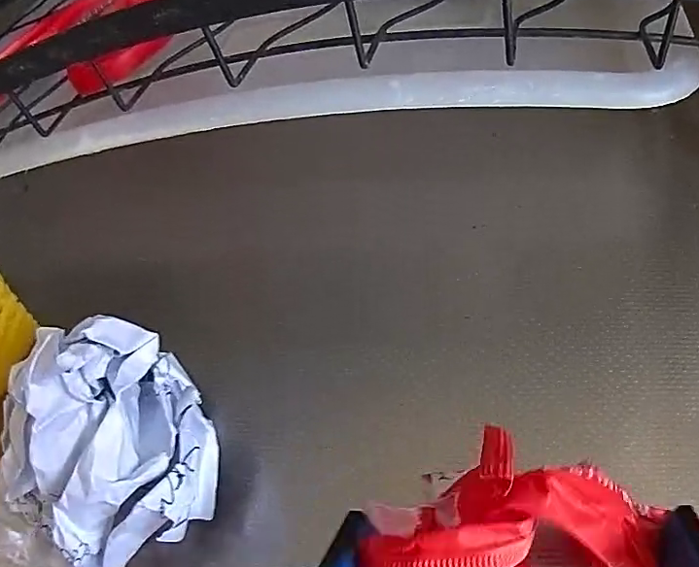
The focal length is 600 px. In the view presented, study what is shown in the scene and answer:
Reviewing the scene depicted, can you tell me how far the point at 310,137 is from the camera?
0.21 metres

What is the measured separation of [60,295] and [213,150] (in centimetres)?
7.5

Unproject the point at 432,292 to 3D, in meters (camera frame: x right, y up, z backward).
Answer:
(0.021, -0.002, -0.155)

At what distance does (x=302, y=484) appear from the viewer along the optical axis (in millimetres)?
133

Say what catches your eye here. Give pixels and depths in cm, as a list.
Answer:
- steel table [612, 283]: 14.3 cm

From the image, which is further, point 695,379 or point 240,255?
point 240,255

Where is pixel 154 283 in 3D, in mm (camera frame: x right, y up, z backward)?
(-63, 2, -185)

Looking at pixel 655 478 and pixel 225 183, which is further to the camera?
pixel 225 183

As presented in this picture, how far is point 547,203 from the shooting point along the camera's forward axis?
0.16 m

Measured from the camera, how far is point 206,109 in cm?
16.8

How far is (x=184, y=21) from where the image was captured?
13.2 cm

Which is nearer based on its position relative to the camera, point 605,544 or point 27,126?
point 605,544

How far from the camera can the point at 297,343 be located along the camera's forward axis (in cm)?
15.7

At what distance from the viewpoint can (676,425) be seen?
0.12m

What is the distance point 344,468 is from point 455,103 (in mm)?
97

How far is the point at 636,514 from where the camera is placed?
0.10 metres

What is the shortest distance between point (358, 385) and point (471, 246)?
0.05m

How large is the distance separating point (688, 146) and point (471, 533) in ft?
0.47
